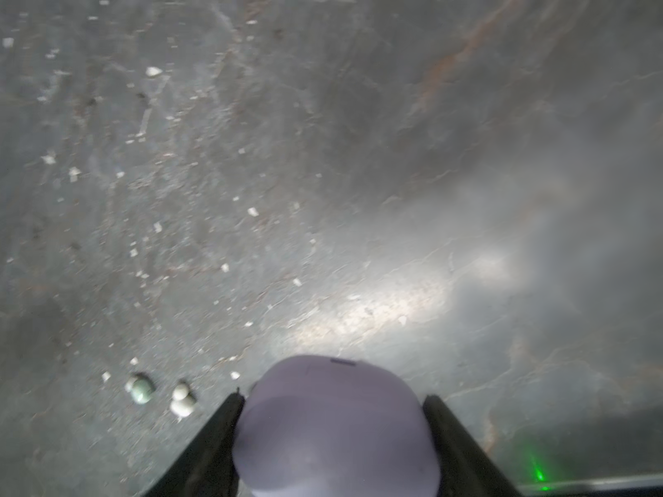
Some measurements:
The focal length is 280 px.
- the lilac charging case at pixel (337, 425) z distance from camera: 7.4 cm
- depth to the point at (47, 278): 27.3 cm
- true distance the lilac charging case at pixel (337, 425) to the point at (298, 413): 1.1 cm
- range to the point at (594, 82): 13.3 cm
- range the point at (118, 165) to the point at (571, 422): 36.7 cm
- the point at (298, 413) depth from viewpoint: 7.5 cm
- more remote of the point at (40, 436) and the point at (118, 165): the point at (40, 436)
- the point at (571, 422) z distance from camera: 18.6 cm
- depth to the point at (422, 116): 15.4 cm
